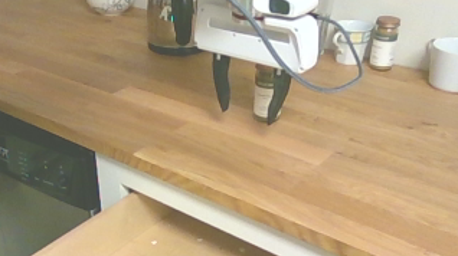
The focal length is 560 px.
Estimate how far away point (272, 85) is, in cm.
82.8
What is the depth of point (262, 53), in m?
0.808
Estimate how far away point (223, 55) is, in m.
0.864
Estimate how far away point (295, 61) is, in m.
0.777
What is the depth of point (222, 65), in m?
0.874
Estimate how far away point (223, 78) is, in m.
0.882
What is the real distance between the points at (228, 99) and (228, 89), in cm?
1.8
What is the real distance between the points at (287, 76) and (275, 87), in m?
0.022
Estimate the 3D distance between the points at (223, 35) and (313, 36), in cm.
13.9
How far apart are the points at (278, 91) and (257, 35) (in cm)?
8.8
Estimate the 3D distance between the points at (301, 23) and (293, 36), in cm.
2.3
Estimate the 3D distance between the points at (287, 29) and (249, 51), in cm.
7.2
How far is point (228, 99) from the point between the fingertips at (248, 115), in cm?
4.3
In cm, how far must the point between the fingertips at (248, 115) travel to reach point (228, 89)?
5.3
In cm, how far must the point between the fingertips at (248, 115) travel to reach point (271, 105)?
5.8
